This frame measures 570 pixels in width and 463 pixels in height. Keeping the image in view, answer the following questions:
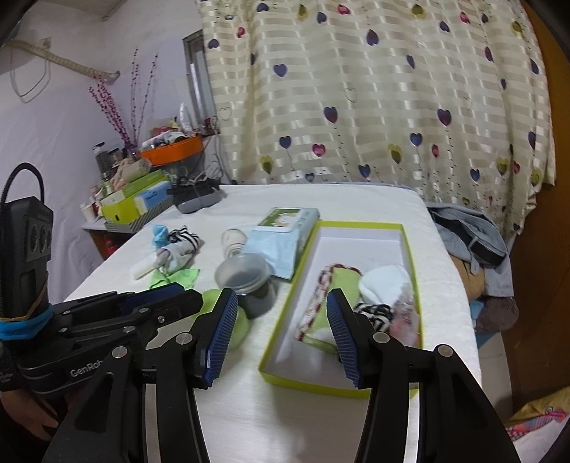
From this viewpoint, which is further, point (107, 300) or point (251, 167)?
point (251, 167)

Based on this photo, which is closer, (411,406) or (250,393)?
(411,406)

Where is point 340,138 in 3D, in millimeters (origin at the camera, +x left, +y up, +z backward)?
(-199, 336, -755)

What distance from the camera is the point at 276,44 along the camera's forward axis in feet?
1.959

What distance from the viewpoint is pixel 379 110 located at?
0.644m

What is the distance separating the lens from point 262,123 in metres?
0.755

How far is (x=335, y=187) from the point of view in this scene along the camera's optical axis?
611 millimetres

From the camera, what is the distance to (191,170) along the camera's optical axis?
963mm

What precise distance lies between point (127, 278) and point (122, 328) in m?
0.381

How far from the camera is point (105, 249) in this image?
39.43 inches

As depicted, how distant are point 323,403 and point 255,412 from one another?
0.067m

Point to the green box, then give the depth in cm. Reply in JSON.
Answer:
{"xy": [280, 379], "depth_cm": 17.7}

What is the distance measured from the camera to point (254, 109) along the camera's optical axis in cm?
73.4

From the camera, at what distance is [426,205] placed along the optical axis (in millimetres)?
657

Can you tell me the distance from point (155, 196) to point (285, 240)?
1.962 feet

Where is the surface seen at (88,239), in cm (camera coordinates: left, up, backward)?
(112.4, -3.9, -93.5)

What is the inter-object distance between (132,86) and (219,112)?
0.702 metres

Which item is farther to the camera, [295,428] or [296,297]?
[296,297]
